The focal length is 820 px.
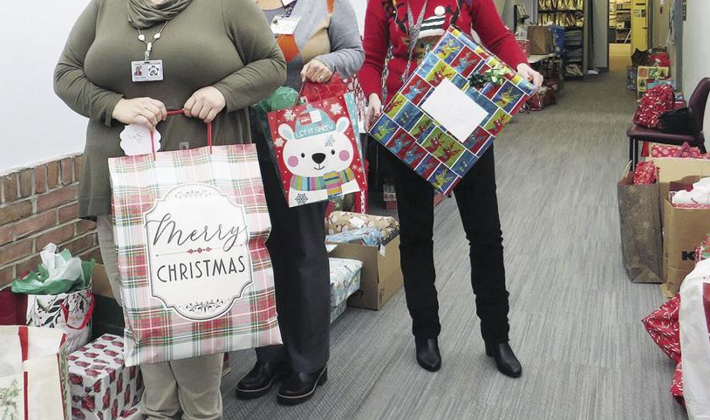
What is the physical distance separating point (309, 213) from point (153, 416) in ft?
2.28

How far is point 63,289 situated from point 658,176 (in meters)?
2.73

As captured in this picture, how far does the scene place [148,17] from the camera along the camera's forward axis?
1.91 meters

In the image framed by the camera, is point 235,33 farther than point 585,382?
No

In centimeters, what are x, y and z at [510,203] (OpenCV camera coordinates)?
(102, -4, 548)

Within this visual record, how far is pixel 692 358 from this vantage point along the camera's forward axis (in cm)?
230

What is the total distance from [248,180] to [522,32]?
10.4 m

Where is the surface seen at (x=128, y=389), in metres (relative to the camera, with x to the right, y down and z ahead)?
(-0.62, 0.49, 2.21)

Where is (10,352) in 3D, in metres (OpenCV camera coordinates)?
(-0.85, 0.35, 1.96)

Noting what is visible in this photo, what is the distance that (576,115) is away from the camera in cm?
1049

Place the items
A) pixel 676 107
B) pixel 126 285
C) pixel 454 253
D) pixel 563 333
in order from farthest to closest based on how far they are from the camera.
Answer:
pixel 676 107, pixel 454 253, pixel 563 333, pixel 126 285

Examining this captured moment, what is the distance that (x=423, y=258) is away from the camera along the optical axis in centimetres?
266

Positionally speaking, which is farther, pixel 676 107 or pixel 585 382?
pixel 676 107

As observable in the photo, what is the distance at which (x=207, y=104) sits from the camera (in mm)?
1923

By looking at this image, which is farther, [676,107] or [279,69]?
[676,107]

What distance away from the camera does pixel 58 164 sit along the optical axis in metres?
2.57

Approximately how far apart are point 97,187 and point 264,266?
0.46 meters

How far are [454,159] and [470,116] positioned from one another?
13cm

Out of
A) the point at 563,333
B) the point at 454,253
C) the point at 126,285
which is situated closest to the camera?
the point at 126,285

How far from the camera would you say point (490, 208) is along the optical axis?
2549 millimetres

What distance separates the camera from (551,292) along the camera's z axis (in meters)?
3.65

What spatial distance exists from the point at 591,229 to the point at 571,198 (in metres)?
0.86

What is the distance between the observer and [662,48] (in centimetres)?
1395
